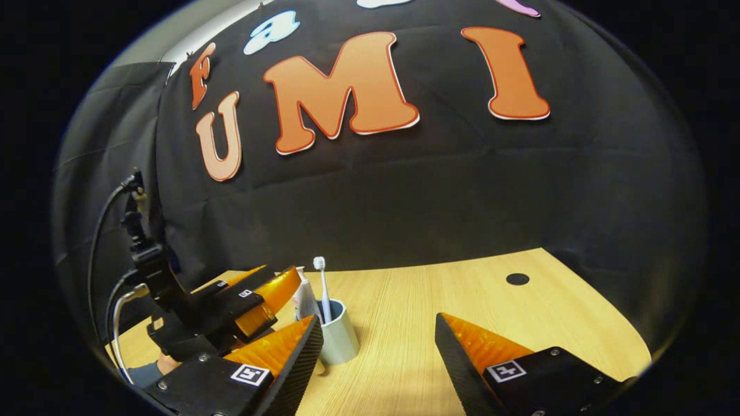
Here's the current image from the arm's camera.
Q1. How far away does the cup at (339, 331) sit from the point where this was shot? Measure in cm. Return JSON.
A1. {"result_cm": 25.3}

Q2. How far away does the point at (517, 299) sit from the point where this was shot? Measure in cm. Return JSON.
A2. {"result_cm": 31.6}

Q3. How far away does the point at (351, 109) sit from the point where this was shot? Measure in cm. Return JSON.
A3. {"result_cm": 46.9}

Q4. How far away does the point at (434, 189) sit from the point where this was shot? Measure in cm. Return JSON.
A4. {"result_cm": 48.9}

Q5. How far away does the point at (310, 191) sit from the point where this was shot? Measure in cm. Return JSON.
A5. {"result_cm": 55.5}

Q6. How far away does the point at (372, 186) sit from the point where this was shot? Measure in cm. Return JSON.
A6. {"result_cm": 51.6}

Q7. Give me the direct distance from the cup at (339, 331) to the point at (517, 299). Measure in cm. Return JSON.
A7. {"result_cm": 31.3}

